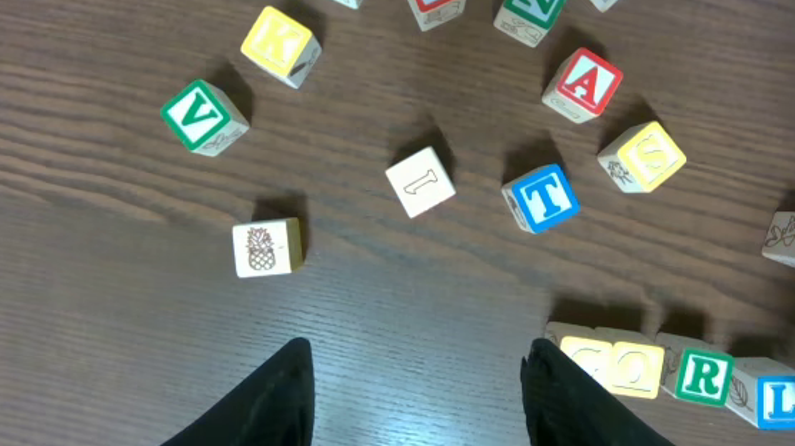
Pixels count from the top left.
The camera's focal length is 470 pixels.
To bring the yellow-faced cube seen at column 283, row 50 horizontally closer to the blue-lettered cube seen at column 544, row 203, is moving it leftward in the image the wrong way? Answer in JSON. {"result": "yes"}
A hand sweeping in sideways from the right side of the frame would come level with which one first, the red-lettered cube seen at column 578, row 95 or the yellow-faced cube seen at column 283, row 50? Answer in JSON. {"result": "the red-lettered cube"}
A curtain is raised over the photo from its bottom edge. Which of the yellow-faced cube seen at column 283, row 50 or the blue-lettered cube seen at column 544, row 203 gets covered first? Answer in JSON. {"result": "the blue-lettered cube"}
